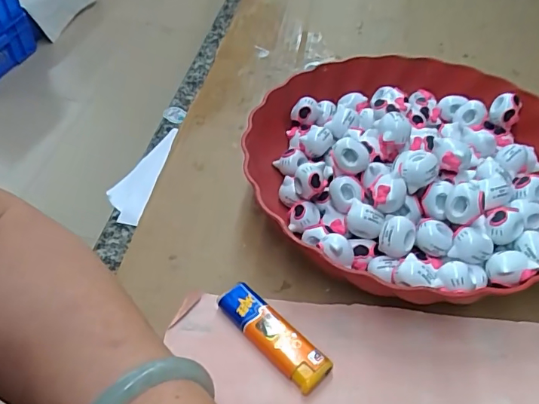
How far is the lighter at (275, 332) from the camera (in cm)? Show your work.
Opposite edges: (226, 291), (320, 382)
Physical size ≈ 7.8 cm
Size in pixels = sqrt((320 - 226)^2 + (382 - 291)^2) = 131 px
Focal length ≈ 480 px
Distance = focal length * physical size / size in pixels = 480 * 7.8 / 131 = 28.6 cm
